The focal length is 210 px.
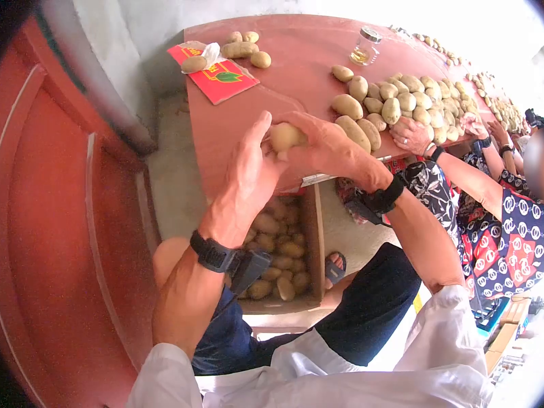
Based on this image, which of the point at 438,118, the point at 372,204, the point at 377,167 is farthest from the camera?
the point at 438,118

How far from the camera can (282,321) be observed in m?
0.714

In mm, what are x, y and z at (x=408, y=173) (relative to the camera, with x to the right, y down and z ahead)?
(365, -85, 468)

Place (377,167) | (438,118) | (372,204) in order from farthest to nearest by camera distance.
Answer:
1. (438,118)
2. (372,204)
3. (377,167)

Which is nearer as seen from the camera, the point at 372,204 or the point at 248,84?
the point at 372,204

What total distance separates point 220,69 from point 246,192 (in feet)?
1.480

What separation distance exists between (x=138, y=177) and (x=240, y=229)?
668 millimetres

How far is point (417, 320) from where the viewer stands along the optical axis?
0.238 meters

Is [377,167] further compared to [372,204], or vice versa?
[372,204]

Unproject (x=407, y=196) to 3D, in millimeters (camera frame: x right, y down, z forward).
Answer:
(183, -11, 241)

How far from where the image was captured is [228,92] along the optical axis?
18.30 inches

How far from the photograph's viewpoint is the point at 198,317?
0.246 m

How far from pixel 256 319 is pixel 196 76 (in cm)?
83.9

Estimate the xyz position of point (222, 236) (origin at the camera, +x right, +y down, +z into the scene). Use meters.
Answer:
(-0.060, 0.039, 0.247)

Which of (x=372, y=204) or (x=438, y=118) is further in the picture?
(x=438, y=118)

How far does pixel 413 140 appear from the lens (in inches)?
17.67

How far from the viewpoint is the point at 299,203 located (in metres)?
0.758

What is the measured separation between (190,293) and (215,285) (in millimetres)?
36

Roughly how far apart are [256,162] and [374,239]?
2.576 feet

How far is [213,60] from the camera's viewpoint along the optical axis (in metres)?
0.471

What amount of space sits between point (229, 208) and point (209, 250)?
5.8 centimetres

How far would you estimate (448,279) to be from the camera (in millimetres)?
217

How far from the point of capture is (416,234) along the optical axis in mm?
244
